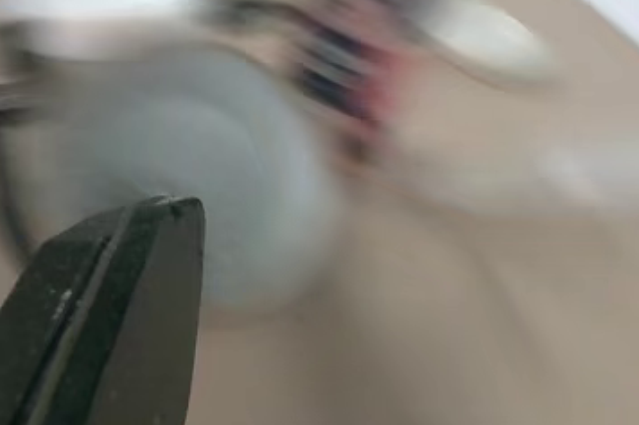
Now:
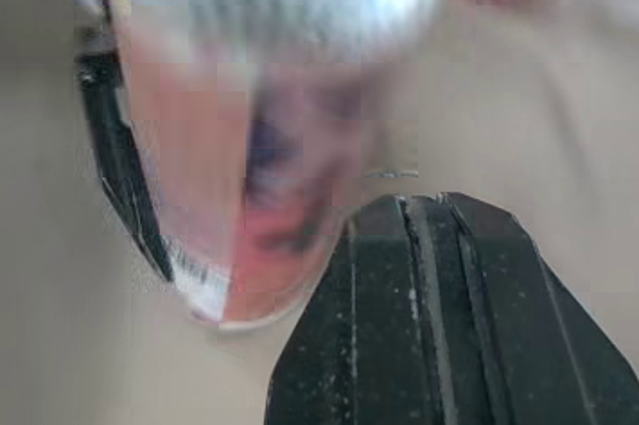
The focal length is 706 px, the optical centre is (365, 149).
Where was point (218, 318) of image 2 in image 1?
out of view
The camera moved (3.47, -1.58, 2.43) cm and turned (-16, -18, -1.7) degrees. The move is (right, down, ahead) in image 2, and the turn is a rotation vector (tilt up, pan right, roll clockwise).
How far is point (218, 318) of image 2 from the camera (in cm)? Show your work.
In image 1: out of view, so can't triangulate
Estimated depth ≈ 22.8 cm
